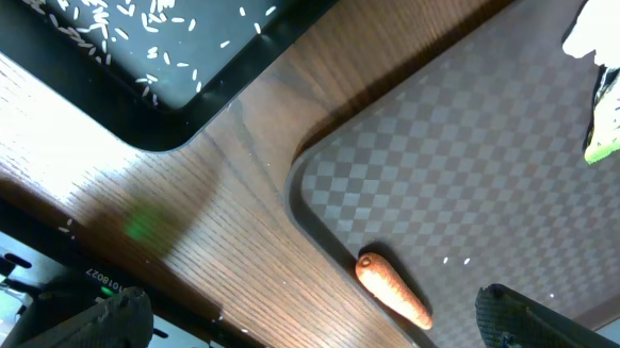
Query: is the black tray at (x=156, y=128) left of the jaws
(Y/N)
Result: Y
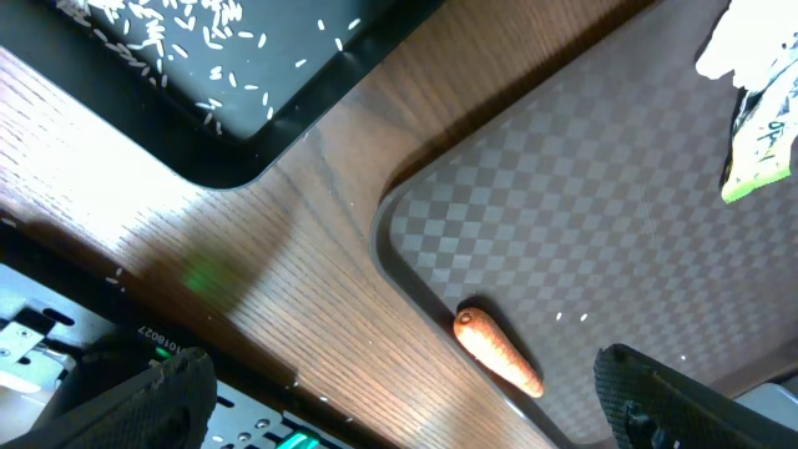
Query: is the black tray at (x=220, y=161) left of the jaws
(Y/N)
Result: Y
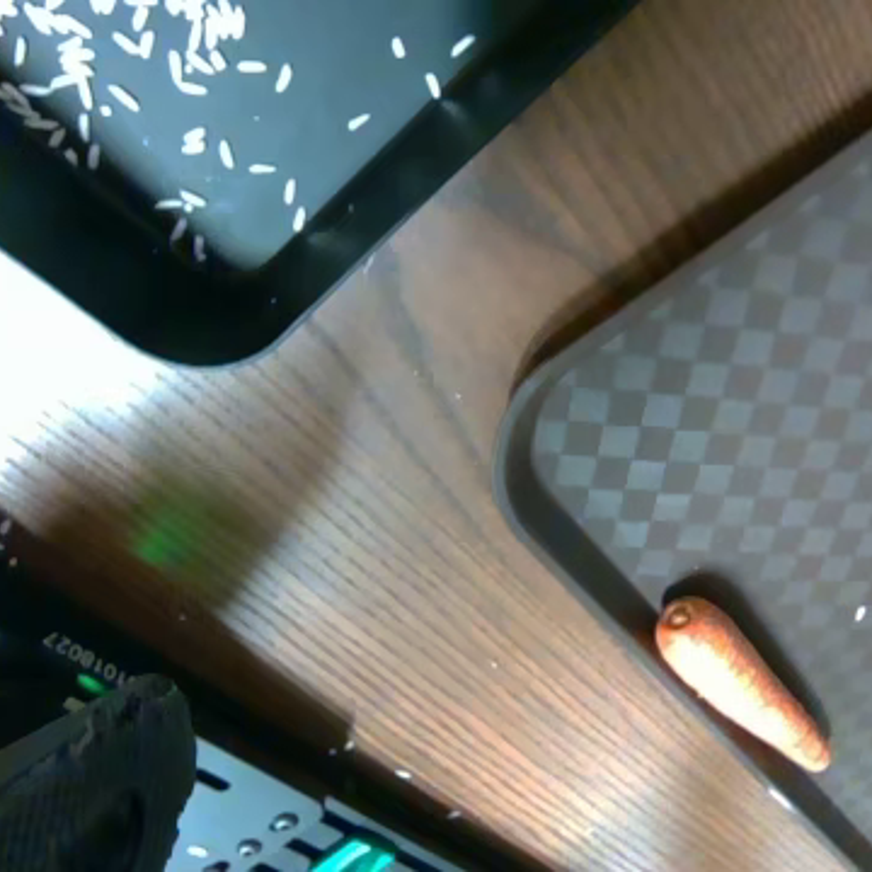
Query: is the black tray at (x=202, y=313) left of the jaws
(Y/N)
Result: Y
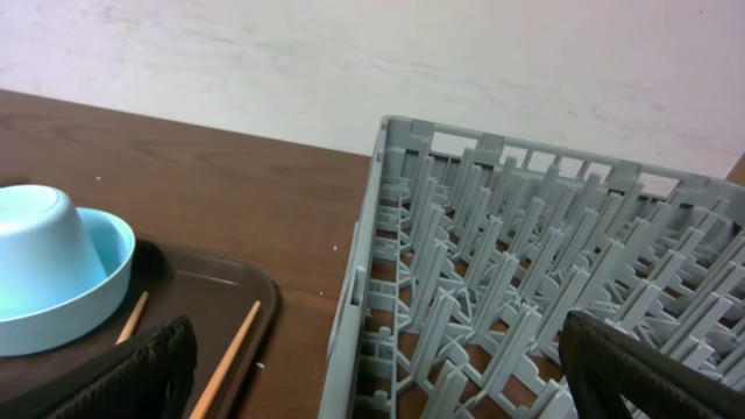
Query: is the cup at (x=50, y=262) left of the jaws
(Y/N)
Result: Y
